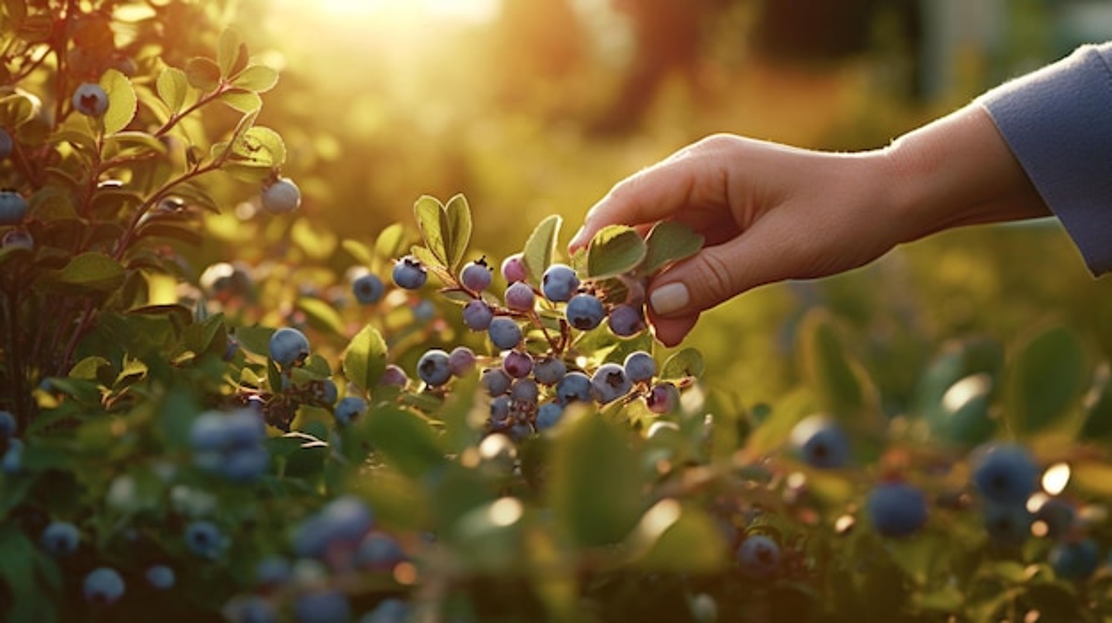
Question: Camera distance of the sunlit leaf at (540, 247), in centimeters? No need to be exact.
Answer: roughly 85 cm

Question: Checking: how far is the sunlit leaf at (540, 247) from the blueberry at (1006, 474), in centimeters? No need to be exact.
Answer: roughly 32 cm

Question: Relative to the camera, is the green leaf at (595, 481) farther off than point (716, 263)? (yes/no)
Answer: no

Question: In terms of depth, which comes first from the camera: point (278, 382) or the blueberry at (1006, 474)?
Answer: the blueberry at (1006, 474)

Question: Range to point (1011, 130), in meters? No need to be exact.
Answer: roughly 1.14 m

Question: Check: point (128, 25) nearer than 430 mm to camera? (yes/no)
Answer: no

